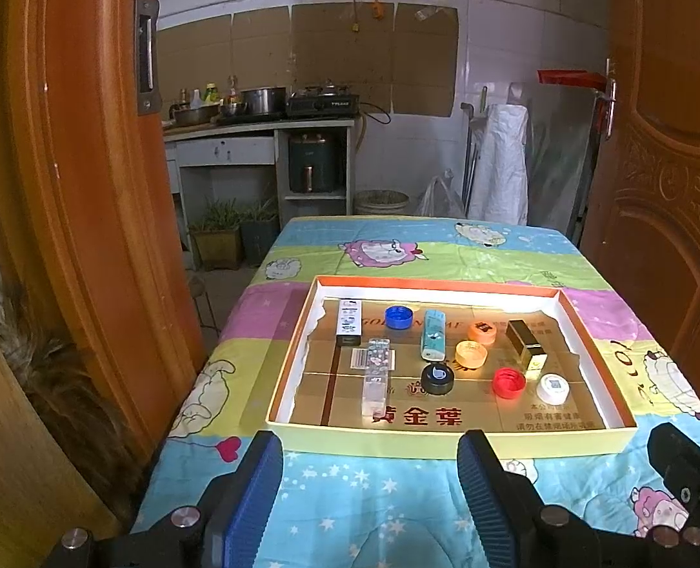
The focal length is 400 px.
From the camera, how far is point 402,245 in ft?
2.04

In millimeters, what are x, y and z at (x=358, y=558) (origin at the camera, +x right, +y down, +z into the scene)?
(3, 171, 205)

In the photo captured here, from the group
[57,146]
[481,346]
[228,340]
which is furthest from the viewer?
[228,340]

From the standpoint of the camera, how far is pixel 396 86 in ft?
6.50

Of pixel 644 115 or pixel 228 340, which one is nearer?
pixel 228 340

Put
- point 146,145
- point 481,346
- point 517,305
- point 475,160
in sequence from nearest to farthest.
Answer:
point 146,145 < point 481,346 < point 517,305 < point 475,160

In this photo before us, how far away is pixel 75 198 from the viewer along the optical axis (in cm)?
20.4

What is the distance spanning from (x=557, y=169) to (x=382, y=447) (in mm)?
1643

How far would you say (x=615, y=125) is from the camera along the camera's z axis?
2.957 feet

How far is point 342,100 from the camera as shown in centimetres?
158.9

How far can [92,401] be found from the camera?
0.24 metres

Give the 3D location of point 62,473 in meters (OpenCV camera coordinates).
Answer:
(-0.184, 0.110, 0.179)

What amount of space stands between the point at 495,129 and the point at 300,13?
129.7 centimetres

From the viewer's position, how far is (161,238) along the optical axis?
0.30m

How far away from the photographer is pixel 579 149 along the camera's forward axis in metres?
1.34

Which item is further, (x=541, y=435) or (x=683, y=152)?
(x=683, y=152)

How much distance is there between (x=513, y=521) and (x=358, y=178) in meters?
2.21

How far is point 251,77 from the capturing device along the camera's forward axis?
2.00 metres

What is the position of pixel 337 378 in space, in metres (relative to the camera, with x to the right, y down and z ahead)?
(-0.012, 0.086, 0.354)

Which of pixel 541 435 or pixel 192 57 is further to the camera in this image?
pixel 192 57

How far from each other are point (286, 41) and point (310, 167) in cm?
83.3

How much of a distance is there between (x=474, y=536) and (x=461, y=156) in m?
2.16

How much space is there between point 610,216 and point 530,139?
3.280 ft
